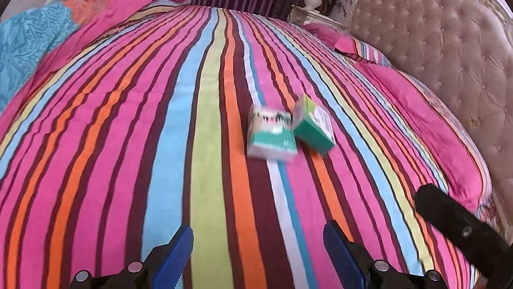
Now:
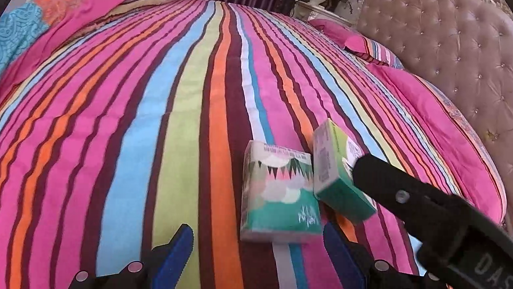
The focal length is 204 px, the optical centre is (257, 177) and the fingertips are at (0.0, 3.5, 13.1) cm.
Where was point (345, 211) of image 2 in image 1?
[315, 145]
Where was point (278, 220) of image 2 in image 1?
[269, 142]
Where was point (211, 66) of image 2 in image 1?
[223, 63]
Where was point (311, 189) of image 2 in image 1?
[289, 129]
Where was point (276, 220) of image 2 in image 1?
[267, 142]
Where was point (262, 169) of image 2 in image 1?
[259, 116]
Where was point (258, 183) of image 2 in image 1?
[257, 121]
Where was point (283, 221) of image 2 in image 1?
[272, 144]
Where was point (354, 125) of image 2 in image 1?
[330, 105]
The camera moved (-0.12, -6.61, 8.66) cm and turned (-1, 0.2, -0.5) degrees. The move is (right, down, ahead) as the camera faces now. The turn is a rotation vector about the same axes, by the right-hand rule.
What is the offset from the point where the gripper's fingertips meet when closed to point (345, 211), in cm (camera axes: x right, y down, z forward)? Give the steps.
Same point in image 1: (315, 145)
Lens distortion: too large to triangulate
Depth by eye ≈ 13.7 cm
Right of the camera ≈ 6.4 cm
Down from the camera ≈ 2.5 cm
Offset = (right, down, depth) - fingertips = (6.4, 2.5, 13.7) - (0.0, 3.5, 13.1) = (6.4, -1.0, 0.6) cm
If I closed now, would that point be between the fingertips? no
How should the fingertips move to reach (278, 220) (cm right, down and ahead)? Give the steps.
Same point in image 1: (269, 142)
Lens distortion: small
Without the rotation = (269, 142) rotated by (1, -0.2, 0.5) degrees = (269, 138)
Shift in y = 138 - 220 = -82 px
Pixels from centre = 138 - 177 = -39 px
Depth = (focal length × move down - pixels from centre × move ahead) / shift = (204 × (-6.61) - (-39) × 8.66) / (-82) = (-1348.44 - (-337.74)) / (-82) = -1010.7 / (-82) = 12.3 cm
Right of the camera = (x - centre x) × depth / focal length = (278 - 257) × 12.3 / 204 = 1.3 cm
Down from the camera = (y - centre y) × depth / focal length = (220 - 177) × 12.3 / 204 = 2.6 cm
Offset = (right, down, depth) - fingertips = (1.3, 2.6, 12.3) - (0.0, 3.5, 13.1) = (1.3, -0.9, -0.8) cm
If I closed now, would that point be between the fingertips? maybe
